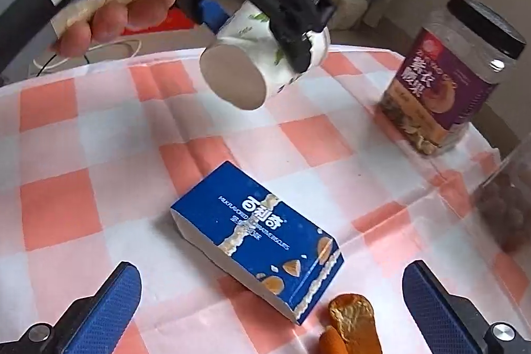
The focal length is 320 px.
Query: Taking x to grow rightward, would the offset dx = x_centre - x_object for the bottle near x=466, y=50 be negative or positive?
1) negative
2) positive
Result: 1
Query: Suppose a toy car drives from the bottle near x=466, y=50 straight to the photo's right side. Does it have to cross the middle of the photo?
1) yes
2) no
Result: 2
